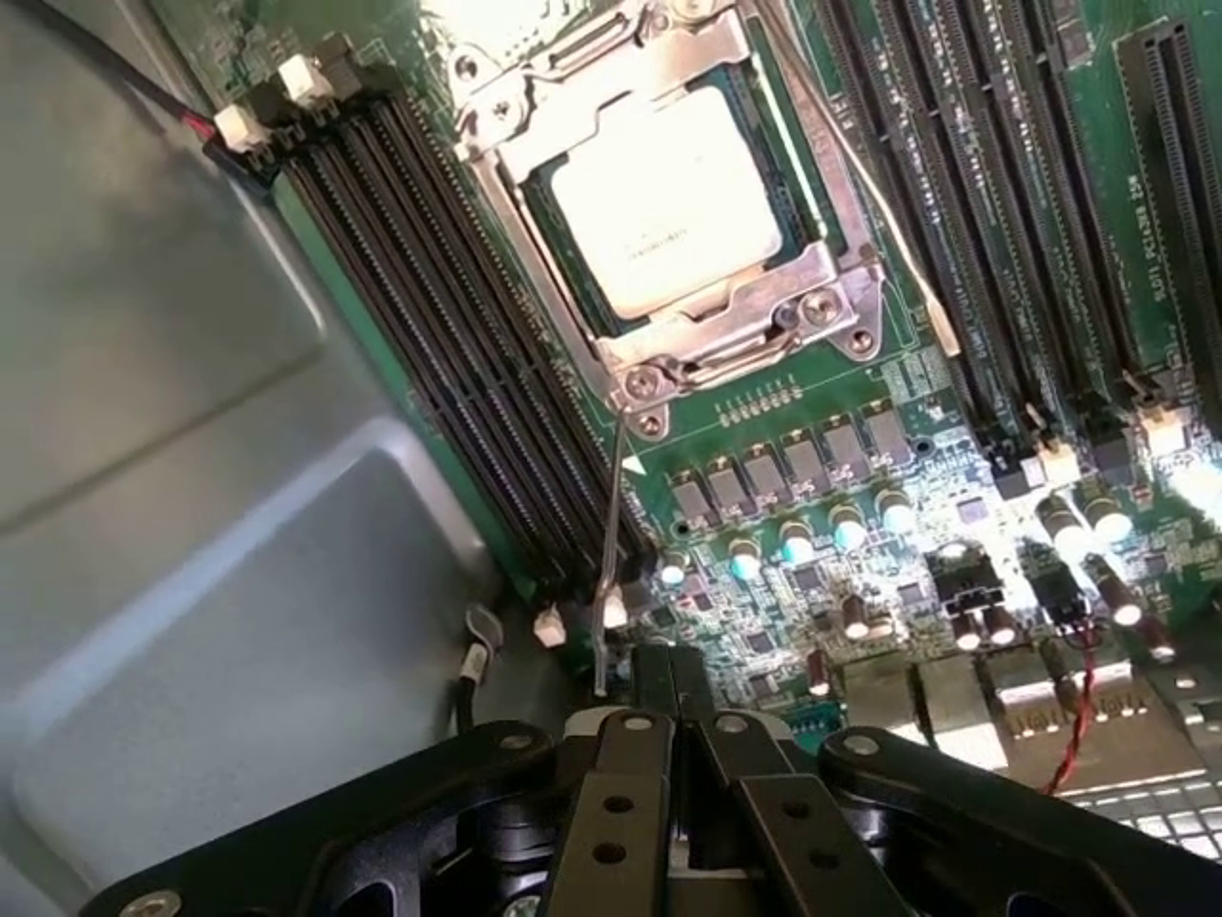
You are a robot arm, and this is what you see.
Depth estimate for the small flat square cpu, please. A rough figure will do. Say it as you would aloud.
One hundred sixty-six millimetres.

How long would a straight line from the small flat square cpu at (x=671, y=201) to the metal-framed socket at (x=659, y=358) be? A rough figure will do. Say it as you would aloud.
Thirty-eight millimetres.

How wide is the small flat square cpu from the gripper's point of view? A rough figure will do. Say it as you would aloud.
Forty-three millimetres.

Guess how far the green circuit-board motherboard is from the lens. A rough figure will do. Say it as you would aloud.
One hundred eighty-six millimetres.

